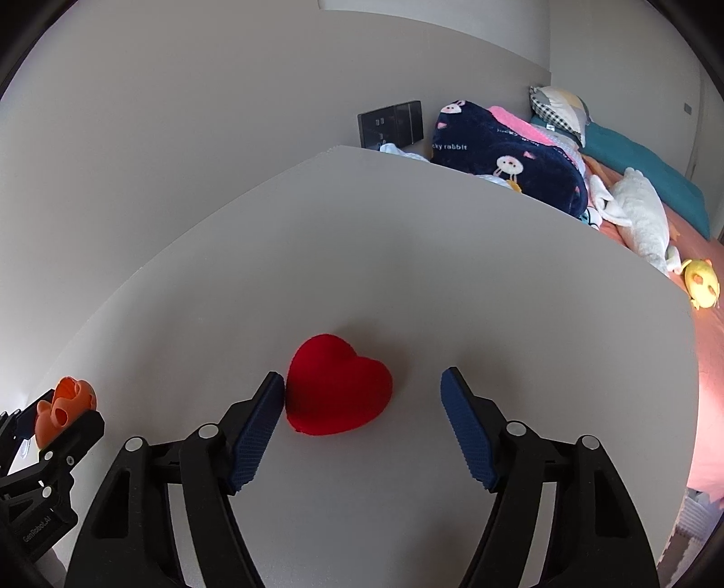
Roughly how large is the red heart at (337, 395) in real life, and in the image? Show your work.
True span ≈ 4.3 cm
Endpoints: (289, 367), (375, 417)
Span in the image = √((375 − 289)² + (417 − 367)²) = 99 px
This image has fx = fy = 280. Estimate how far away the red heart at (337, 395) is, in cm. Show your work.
Depth = focal length × true span / span in the image = 280 × 4.3 / 99 = 12.2 cm
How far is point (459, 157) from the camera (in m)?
0.41
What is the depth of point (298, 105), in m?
0.28
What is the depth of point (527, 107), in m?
1.02
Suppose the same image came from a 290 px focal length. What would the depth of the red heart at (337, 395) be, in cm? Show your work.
Depth = focal length × true span / span in the image = 290 × 4.3 / 99 = 12.6 cm
